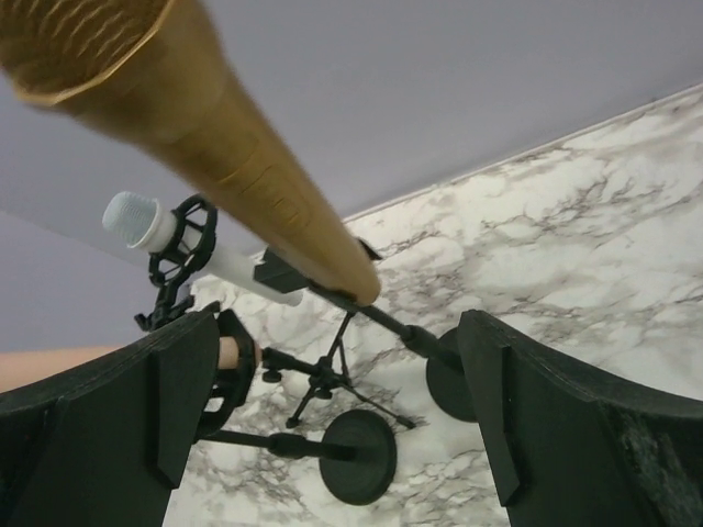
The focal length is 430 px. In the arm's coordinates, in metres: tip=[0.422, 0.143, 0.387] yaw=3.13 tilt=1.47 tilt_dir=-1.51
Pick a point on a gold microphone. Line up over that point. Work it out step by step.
Gold microphone: at (135, 68)
Going straight down, the gripper lands at: (578, 459)
Error right in the image ~ 0.019 m, after correcting for the viewing angle (in raw pixels, the point is left of the landing spot)
Error up in the image ~ 0.017 m
Image right, in the arm's axes = (cos(yaw), sin(yaw)) = (cos(3.13), sin(3.13)) = (-1.000, 0.012)
Image up, in the arm's axes = (-sin(yaw), cos(yaw)) = (-0.012, -1.000)
Move = error right * image right + error up * image up = 0.019 * (-1.000, 0.012) + 0.017 * (-0.012, -1.000) = (-0.019, -0.017) m
Goal = tip + move = (0.422, 0.143) + (-0.019, -0.017) = (0.403, 0.126) m
Length of the move = sqrt((-0.019)**2 + (-0.017)**2) = 0.025 m
Lined up before moving (within 0.02 m)? 0.025 >= 0.02, so no
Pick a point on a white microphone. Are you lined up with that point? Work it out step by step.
White microphone: at (137, 219)
Going straight down, the gripper lands at: (578, 459)
Error right in the image ~ -0.239 m
Error up in the image ~ 0.175 m
Image right, in the arm's axes = (cos(yaw), sin(yaw)) = (cos(3.13), sin(3.13)) = (-1.000, 0.012)
Image up, in the arm's axes = (-sin(yaw), cos(yaw)) = (-0.012, -1.000)
Move = error right * image right + error up * image up = -0.239 * (-1.000, 0.012) + 0.175 * (-0.012, -1.000) = (0.237, -0.178) m
Goal = tip + move = (0.422, 0.143) + (0.237, -0.178) = (0.659, -0.035) m
Length of the move = sqrt(0.237**2 + (-0.178)**2) = 0.296 m
Lined up (within 0.02 m)? 0.296 >= 0.02, so no
